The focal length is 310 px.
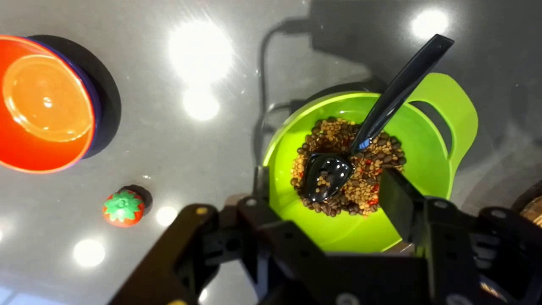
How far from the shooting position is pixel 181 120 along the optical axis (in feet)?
1.195

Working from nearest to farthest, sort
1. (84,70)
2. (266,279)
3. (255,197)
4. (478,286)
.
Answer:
(478,286)
(266,279)
(255,197)
(84,70)

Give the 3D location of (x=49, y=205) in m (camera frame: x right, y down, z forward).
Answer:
(-0.284, 0.067, 0.398)

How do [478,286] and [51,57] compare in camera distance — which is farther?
[51,57]

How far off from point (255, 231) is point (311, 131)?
27.5 centimetres

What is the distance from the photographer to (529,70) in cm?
35.5

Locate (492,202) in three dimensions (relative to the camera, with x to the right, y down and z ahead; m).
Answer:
(0.292, 0.066, 0.413)

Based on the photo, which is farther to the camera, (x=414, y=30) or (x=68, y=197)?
(x=68, y=197)

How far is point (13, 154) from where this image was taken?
13.40 inches

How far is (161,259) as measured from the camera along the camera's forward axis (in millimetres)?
89

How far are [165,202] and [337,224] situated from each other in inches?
8.66

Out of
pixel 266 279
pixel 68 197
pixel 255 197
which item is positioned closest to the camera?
pixel 266 279

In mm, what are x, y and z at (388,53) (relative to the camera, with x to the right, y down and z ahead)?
(129, -111, 346)

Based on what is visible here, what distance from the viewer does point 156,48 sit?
339 millimetres

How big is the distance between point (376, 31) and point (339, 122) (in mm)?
105

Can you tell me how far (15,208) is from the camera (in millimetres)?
398

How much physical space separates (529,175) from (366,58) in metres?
0.268

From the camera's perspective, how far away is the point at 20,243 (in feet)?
1.365

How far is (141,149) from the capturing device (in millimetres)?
375

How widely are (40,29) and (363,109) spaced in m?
0.356

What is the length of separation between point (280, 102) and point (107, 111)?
20.1 centimetres

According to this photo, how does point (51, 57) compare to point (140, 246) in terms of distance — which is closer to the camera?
point (51, 57)

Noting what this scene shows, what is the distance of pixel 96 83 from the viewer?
0.350 metres
